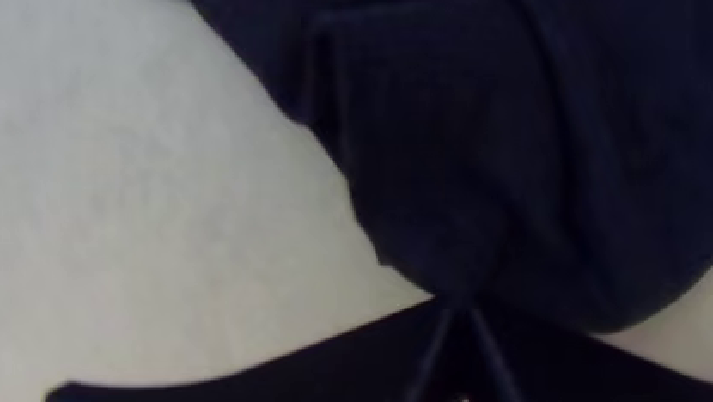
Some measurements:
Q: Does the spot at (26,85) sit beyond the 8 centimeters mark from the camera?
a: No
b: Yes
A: b
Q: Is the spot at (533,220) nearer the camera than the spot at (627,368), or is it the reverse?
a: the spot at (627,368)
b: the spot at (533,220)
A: a
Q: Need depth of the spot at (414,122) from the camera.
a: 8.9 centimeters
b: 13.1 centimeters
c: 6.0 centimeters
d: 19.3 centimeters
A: b
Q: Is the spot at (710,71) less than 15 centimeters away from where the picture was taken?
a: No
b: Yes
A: b
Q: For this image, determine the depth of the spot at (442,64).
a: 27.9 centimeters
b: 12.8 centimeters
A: b
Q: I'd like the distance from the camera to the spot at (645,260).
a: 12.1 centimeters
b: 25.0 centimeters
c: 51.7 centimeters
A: a
